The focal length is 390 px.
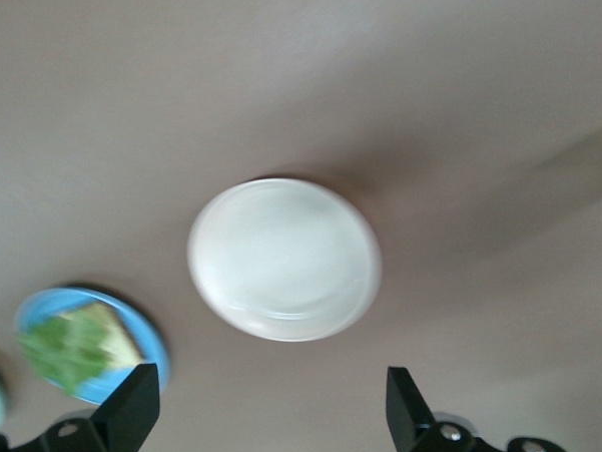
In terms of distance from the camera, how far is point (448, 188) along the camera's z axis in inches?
14.99

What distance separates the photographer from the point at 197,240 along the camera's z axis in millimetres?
421

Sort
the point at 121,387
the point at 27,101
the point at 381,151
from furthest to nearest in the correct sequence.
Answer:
the point at 27,101 > the point at 381,151 > the point at 121,387

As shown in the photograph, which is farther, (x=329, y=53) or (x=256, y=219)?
(x=256, y=219)

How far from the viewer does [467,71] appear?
33.7 centimetres

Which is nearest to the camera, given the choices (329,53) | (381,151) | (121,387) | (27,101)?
(121,387)

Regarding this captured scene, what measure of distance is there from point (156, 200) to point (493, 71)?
0.355 meters

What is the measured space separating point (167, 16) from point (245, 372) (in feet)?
1.387

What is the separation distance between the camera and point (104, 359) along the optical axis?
0.508 meters

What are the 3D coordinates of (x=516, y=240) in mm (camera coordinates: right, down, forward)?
(220, 14, 393)

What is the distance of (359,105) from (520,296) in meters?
0.271

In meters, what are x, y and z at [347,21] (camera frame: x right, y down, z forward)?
(0.040, -0.175, 0.334)

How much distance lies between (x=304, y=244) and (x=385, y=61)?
7.69 inches

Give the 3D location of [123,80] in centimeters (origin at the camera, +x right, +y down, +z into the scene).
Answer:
(-17.3, -14.2, 37.9)

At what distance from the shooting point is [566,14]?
12.27 inches

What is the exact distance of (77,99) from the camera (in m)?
0.393

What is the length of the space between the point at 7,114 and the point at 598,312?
0.669 m

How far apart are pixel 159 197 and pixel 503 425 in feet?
1.703

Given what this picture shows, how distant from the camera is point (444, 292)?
1.407 feet

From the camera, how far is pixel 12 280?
50.2 cm

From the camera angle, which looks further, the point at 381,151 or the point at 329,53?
the point at 381,151

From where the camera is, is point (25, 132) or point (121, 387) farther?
point (25, 132)

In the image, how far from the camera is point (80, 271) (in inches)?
18.97
